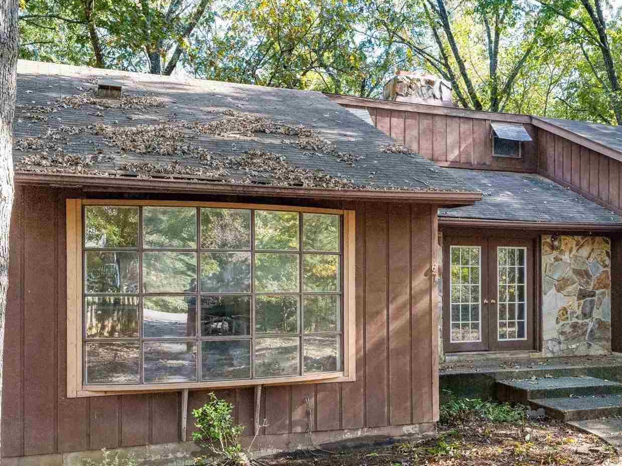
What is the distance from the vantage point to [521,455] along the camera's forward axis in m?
6.78

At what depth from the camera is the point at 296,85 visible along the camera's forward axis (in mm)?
20304

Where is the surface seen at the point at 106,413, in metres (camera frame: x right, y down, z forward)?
(-1.73, 1.60, 6.92)

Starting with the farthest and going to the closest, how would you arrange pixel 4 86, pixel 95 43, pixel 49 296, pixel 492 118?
1. pixel 95 43
2. pixel 492 118
3. pixel 49 296
4. pixel 4 86

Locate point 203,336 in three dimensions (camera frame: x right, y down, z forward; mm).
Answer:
(-918, 949, 6993)

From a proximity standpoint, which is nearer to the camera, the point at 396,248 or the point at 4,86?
the point at 4,86

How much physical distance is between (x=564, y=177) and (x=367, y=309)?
653cm

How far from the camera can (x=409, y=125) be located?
12.9 m

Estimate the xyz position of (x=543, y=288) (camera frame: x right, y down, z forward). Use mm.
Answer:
(3535, 837, 10956)

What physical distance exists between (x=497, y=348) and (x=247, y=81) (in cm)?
1206

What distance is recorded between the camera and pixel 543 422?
821 cm

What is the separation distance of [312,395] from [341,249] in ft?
4.80

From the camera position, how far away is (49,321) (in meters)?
6.82

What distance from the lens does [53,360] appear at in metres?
6.82

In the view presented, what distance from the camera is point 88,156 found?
688 cm

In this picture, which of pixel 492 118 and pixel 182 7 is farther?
pixel 182 7

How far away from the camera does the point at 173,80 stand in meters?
10.4

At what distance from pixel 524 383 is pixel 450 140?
5.29 meters

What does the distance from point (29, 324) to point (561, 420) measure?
550 cm

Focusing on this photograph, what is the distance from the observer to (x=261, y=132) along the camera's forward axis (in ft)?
27.4

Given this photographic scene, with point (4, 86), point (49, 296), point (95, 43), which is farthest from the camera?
point (95, 43)

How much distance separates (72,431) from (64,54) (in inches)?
663
